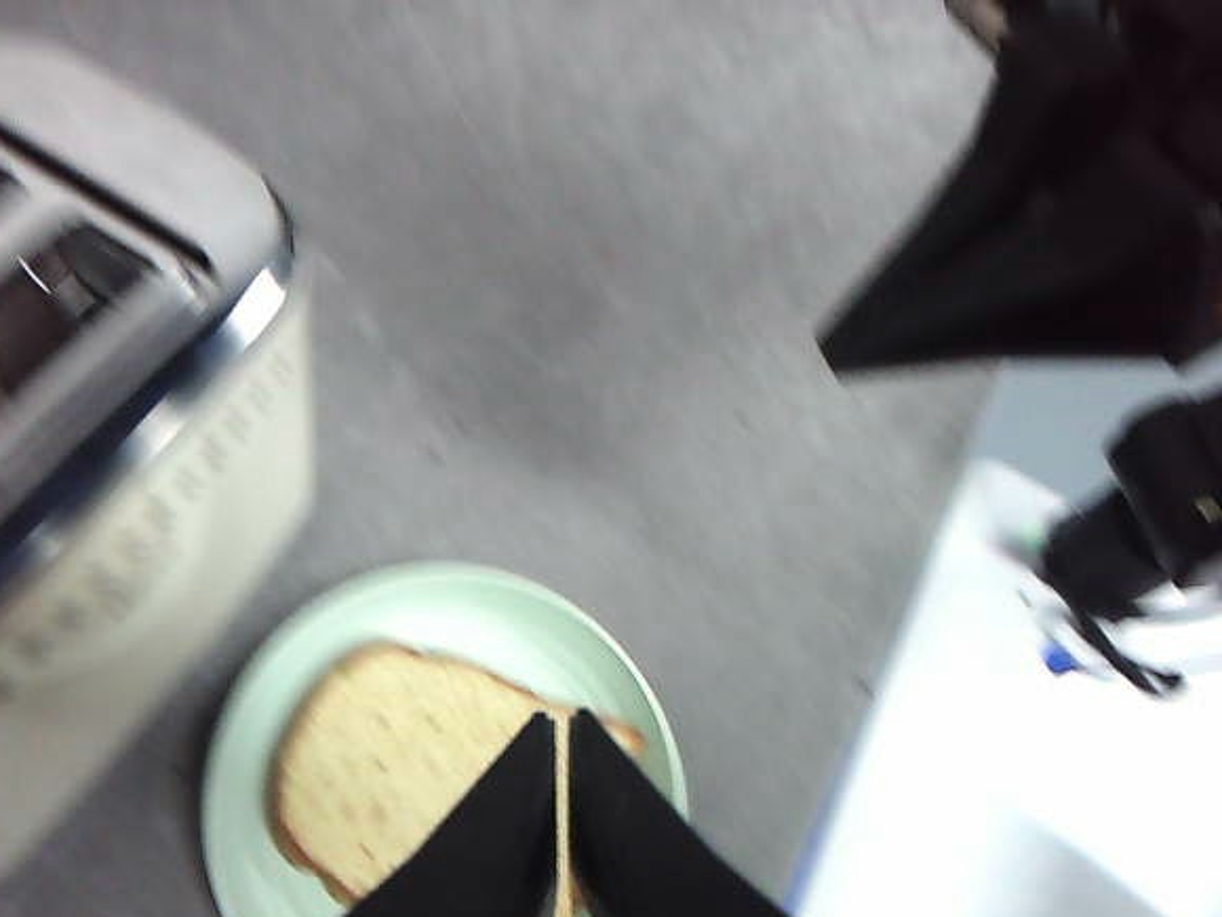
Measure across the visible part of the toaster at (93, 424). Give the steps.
Real span ≈ 26.5 cm
Opposite edges: (93, 68), (93, 778)
Span in pixels = 778 − 68 = 710 px
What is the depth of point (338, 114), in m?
0.608
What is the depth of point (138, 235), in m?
0.308
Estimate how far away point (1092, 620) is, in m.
0.543
